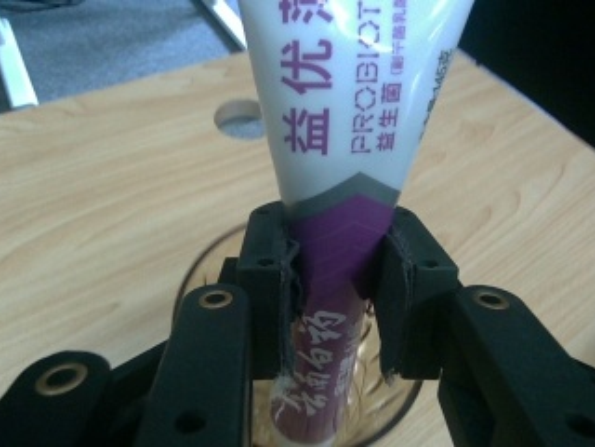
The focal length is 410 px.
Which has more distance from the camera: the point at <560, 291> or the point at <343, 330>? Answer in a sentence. That would be the point at <560, 291>.
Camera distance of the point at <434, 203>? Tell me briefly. Around 0.293 m.
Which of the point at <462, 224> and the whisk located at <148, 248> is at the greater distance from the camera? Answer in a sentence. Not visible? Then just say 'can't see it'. can't see it
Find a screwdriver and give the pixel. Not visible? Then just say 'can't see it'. can't see it
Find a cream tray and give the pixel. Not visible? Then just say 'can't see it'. can't see it
